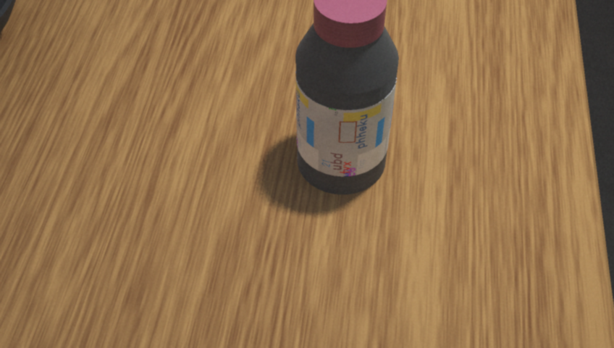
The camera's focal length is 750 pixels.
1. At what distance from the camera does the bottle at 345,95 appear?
approx. 32.0 cm
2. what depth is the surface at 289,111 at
approx. 41.1 cm
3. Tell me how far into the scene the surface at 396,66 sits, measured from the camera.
approx. 32.9 cm
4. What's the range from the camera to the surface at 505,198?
approx. 37.5 cm
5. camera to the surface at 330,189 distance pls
approx. 37.4 cm
